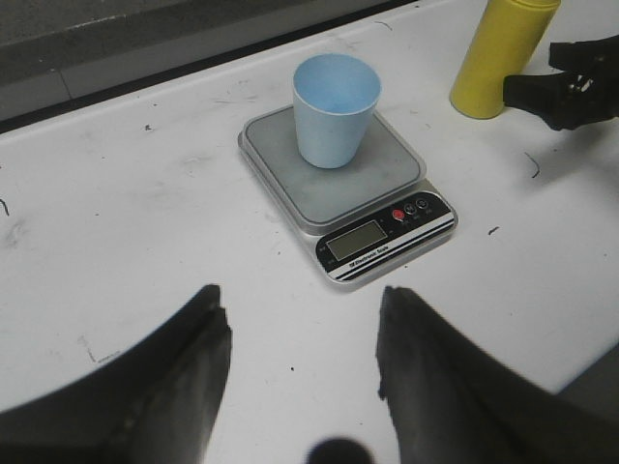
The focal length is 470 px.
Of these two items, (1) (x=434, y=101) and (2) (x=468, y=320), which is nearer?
(2) (x=468, y=320)

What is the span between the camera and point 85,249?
422 mm

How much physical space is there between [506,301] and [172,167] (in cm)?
34.2

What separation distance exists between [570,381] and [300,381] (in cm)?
21.8

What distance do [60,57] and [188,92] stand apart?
0.132 meters

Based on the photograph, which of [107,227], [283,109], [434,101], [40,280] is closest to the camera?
[40,280]

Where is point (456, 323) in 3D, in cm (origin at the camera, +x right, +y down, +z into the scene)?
(12.6, 9.7, 40.8)

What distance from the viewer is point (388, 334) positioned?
0.114m

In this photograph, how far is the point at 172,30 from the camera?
50.5 cm

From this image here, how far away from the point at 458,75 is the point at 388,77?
0.279ft

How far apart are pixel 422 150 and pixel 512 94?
104mm

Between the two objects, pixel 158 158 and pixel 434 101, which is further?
pixel 434 101

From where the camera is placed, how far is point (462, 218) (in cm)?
47.3

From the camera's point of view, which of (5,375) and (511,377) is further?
(5,375)

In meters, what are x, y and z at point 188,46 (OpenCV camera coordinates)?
(-0.138, -0.185, 0.540)

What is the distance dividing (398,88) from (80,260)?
1.310ft

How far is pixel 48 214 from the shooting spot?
1.443 feet

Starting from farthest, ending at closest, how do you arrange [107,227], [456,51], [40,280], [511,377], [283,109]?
[456,51] > [283,109] > [107,227] > [40,280] > [511,377]

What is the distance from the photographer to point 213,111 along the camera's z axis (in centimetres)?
53.2

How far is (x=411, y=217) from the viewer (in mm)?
444

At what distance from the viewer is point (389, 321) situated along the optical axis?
11.5 centimetres

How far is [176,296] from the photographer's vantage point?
1.321 feet

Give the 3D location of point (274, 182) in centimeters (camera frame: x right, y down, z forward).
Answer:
(-3.3, -2.6, 43.6)
